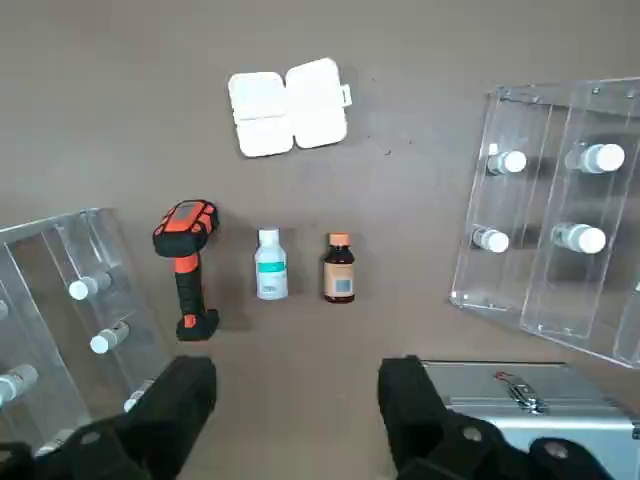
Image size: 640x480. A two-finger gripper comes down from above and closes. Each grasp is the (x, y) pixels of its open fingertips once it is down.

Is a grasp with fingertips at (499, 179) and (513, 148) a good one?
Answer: Yes

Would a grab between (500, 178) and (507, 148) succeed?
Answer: Yes

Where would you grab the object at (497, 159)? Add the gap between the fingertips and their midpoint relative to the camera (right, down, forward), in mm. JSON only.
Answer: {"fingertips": [[503, 145], [504, 180]], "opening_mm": 48, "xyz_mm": [251, -112, 533]}

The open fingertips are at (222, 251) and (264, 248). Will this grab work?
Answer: No

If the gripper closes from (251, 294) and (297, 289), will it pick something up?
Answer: Yes

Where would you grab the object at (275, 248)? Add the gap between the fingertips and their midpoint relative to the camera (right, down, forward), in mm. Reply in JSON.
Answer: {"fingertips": [[251, 261], [294, 261]], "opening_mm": 63, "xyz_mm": [-74, 26, 574]}

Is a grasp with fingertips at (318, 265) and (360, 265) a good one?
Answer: Yes

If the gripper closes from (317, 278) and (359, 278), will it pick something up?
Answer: Yes

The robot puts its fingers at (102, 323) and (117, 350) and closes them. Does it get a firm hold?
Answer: Yes

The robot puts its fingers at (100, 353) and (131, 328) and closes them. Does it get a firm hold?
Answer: Yes

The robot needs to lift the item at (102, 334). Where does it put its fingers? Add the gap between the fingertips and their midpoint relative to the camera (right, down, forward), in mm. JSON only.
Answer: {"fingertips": [[101, 323], [122, 349]], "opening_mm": 50, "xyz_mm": [-322, 142, 587]}

